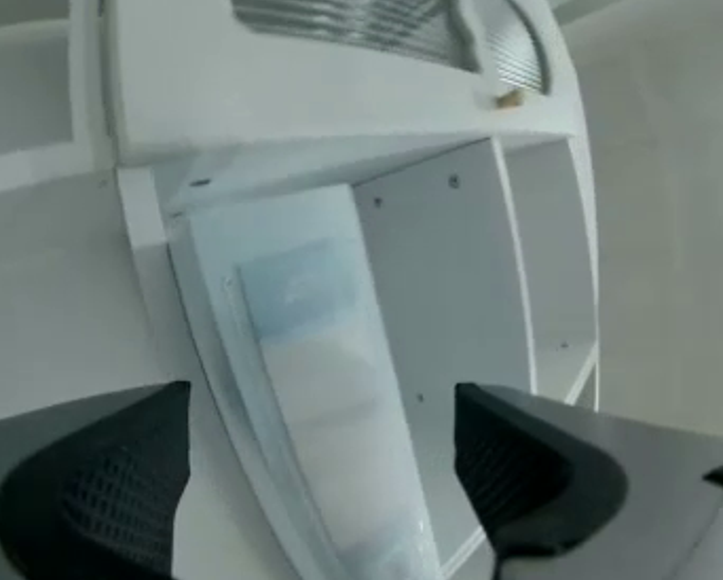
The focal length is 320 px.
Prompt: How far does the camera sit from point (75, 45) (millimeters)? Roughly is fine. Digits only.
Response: 81

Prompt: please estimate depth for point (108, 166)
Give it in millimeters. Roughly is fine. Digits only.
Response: 100

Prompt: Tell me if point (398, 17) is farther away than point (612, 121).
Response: no

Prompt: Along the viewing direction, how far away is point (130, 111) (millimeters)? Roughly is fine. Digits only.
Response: 93

